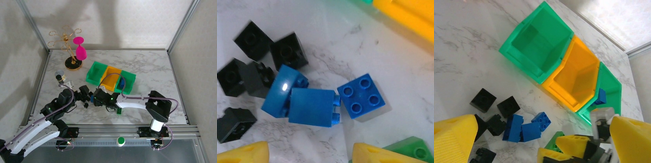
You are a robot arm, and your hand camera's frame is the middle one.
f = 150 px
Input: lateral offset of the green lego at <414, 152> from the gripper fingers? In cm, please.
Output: 8.0 right
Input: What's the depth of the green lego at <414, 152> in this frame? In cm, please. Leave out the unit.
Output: 11.6
